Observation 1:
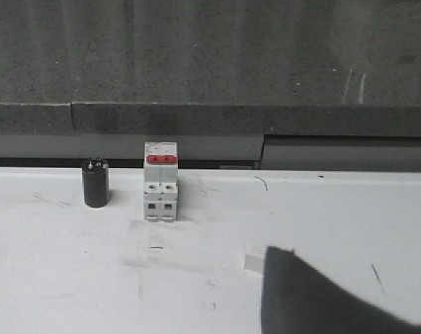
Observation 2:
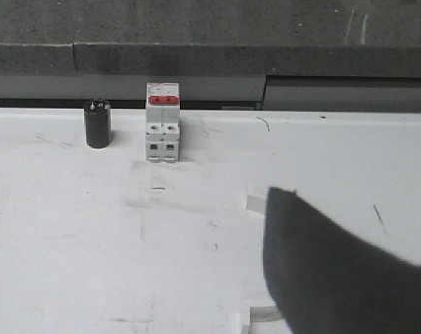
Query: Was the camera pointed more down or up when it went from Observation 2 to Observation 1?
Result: Up
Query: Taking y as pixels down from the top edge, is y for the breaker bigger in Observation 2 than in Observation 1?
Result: No
